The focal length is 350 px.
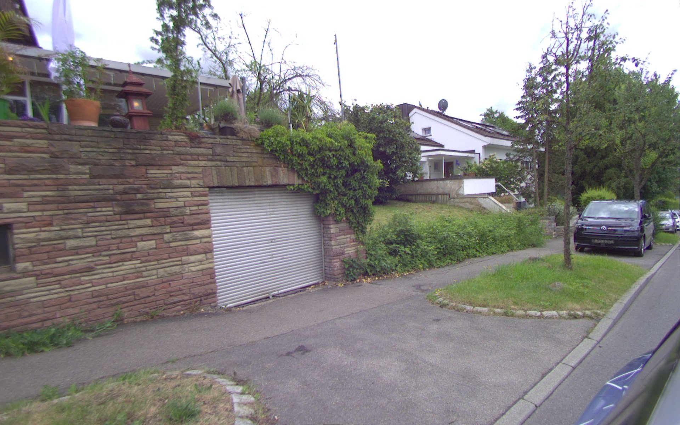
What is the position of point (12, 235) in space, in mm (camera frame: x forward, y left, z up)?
(4050, 3719, -302)

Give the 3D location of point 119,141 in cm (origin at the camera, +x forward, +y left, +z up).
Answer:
(469, 288, 86)

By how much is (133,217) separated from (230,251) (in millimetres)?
1649

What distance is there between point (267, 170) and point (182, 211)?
64.4 inches

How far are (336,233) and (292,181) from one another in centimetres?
147

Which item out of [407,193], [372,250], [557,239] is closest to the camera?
[372,250]

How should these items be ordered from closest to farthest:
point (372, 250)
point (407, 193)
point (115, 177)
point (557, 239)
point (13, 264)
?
point (13, 264), point (115, 177), point (372, 250), point (557, 239), point (407, 193)

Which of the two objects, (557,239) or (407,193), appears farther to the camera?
(407,193)

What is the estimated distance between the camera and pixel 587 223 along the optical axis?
12217 millimetres

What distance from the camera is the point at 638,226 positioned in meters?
11.4

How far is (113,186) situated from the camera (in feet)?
15.2

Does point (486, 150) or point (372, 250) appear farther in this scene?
point (486, 150)

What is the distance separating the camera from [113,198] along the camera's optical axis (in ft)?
15.2

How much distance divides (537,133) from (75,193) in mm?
23972

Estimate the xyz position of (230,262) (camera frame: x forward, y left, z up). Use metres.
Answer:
(5.97, 1.78, -0.88)

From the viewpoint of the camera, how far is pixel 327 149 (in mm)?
6881

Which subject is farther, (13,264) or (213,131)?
(213,131)

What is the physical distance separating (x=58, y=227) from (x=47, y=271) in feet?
1.66

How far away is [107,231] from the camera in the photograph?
457cm

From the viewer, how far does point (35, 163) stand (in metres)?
4.10

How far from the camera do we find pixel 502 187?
24.0m

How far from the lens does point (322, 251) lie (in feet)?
24.4

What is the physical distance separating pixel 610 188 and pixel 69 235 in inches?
1289
